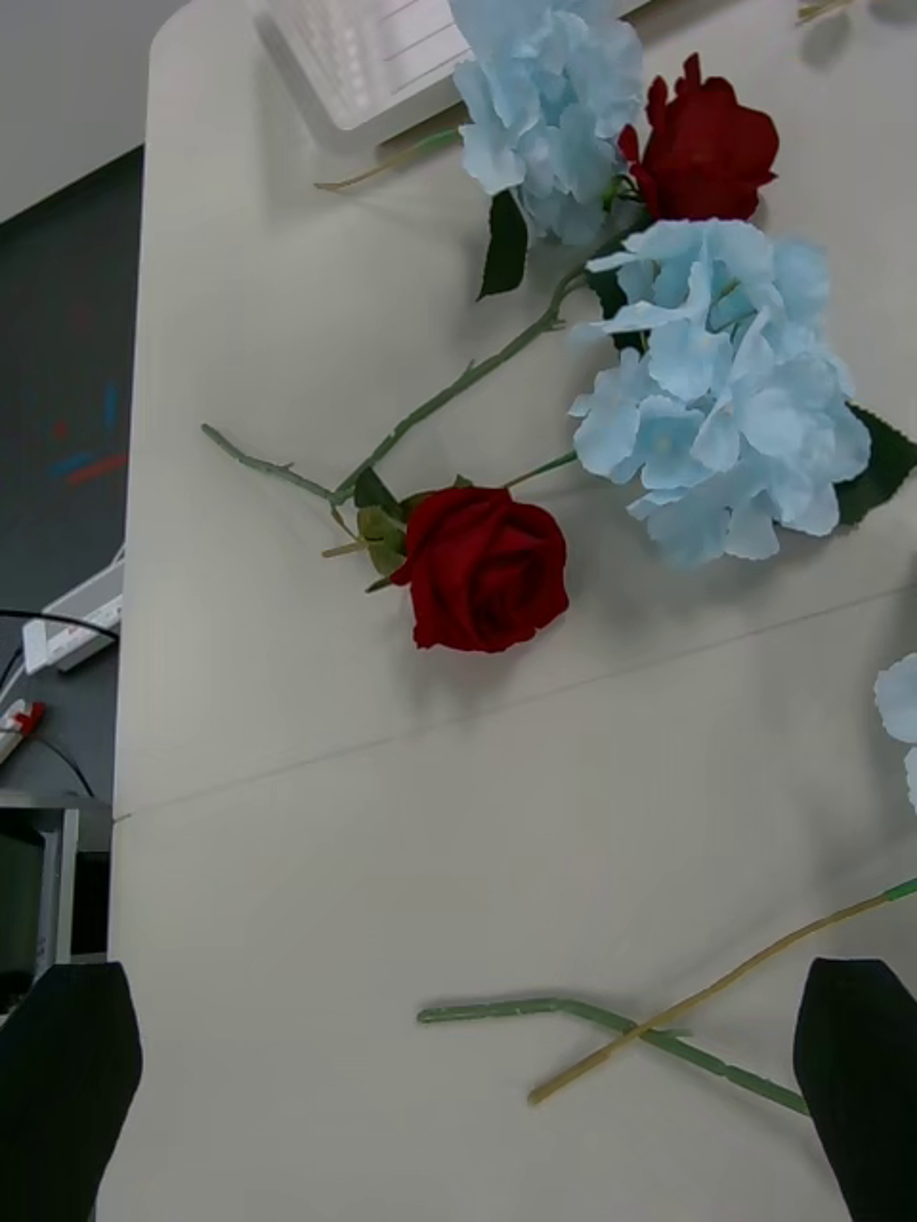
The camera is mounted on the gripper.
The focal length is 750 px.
[request] Find the distance between the thick green stem near (600, 1016) and the camera.
A) 59.3 cm
B) 29.7 cm
[reply] B
[request] What's the grasp width for the red rose near (488, 569)?
A) 21.3 cm
B) 35.8 cm
C) 12.7 cm
D) 7.6 cm
[reply] D
[request] How far off is the blue hydrangea near (549, 104) from whoever took this picture?
A) 351.0 cm
B) 169.6 cm
C) 39.6 cm
D) 82.0 cm
[reply] C
[request] How far away from the viewer does the red rose near (488, 569) sit?
A) 32.7 cm
B) 46.1 cm
C) 16.4 cm
D) 23.1 cm
[reply] A
